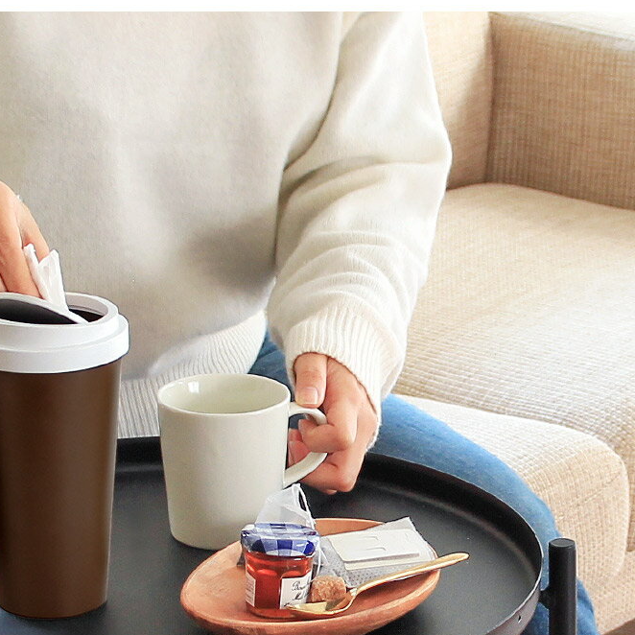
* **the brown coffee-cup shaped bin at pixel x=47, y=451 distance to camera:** 1.2 metres.
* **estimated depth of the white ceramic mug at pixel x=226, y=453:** 1.3 metres.
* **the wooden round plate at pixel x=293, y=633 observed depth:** 1.2 metres.
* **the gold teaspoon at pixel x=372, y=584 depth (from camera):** 1.2 metres.
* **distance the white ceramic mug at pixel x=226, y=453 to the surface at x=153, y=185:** 0.4 metres.
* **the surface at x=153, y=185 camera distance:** 1.6 metres.
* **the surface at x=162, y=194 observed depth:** 1.6 metres.
